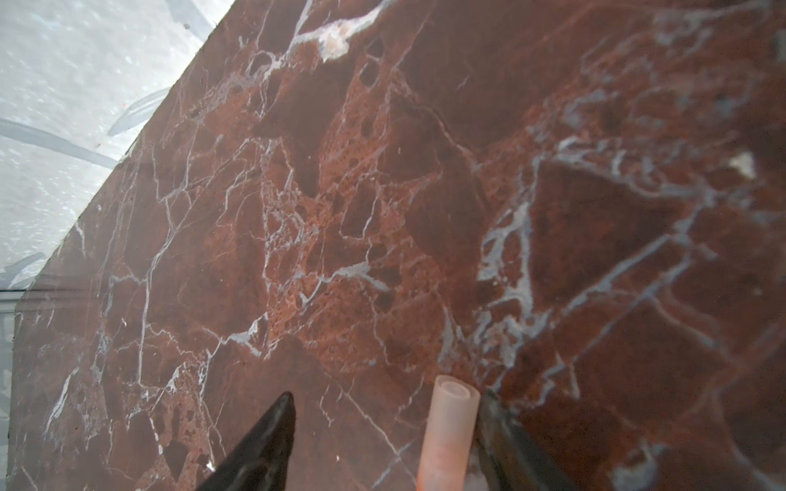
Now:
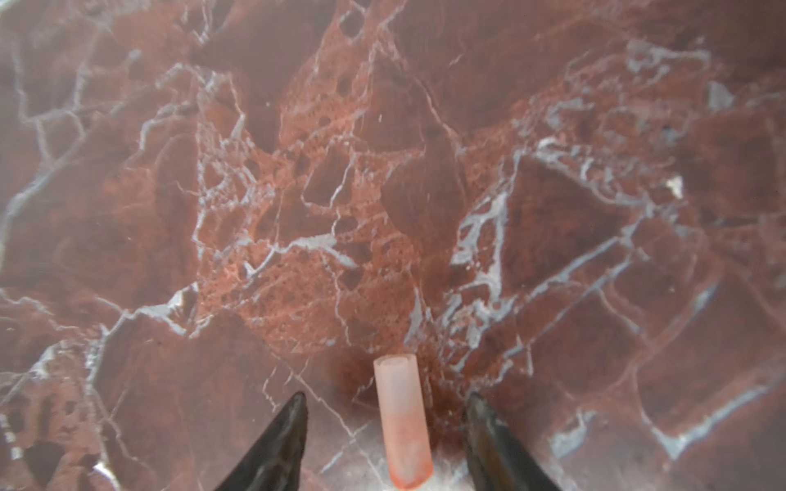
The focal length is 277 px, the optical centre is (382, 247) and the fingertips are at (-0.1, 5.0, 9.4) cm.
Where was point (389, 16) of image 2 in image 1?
[399, 59]
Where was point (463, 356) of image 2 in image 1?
[498, 375]
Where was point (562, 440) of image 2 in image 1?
[626, 476]
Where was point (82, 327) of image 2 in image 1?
[195, 352]
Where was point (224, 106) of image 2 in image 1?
[279, 165]
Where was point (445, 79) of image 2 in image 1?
[455, 102]
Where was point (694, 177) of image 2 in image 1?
[770, 150]
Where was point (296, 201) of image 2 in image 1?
[335, 236]
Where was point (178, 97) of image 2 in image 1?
[248, 164]
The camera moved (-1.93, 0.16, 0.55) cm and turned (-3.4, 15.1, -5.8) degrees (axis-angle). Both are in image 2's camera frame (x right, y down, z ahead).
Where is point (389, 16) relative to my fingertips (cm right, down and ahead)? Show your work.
In image 1: (399, 59)
Lens distortion: small
Corrected for the turn = (399, 59) rotated by (3.4, -15.1, 5.8) degrees = (346, 31)
Shift in x = 346 - 389 = -43 px
Pixels from centre = 346 - 382 = -36 px
Depth = (focal length · move right - pixels from centre · move ahead) / shift = (277 · (-1.93) - (-36) · 0.55) / (-43) = (-534.61 - (-19.8)) / (-43) = -514.81 / (-43) = 12.0 cm
Right of the camera ≈ 0.3 cm
Down from the camera ≈ -9.4 cm
Offset = (right, down, depth) - fingertips = (0.3, -9.4, 12.0) - (-0.1, 5.0, 9.4) = (0.4, -14.4, 2.6) cm
Between the fingers? no
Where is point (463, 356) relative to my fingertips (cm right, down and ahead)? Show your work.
In image 1: (498, 375)
Lens distortion: small
Corrected for the turn = (498, 375) rotated by (3.4, -15.1, 5.8) degrees = (406, 355)
Shift in x = 406 - 463 = -57 px
Pixels from centre = 406 - 382 = 24 px
Depth = (focal length · move right - pixels from centre · move ahead) / shift = (277 · (-1.93) - 24 · 0.55) / (-57) = (-534.61 - 13.2) / (-57) = -547.81 / (-57) = 9.6 cm
Right of the camera ≈ 2.8 cm
Down from the camera ≈ 3.5 cm
Offset = (right, down, depth) - fingertips = (2.8, 3.5, 9.6) - (-0.1, 5.0, 9.4) = (2.9, -1.5, 0.2) cm
Between the fingers? maybe
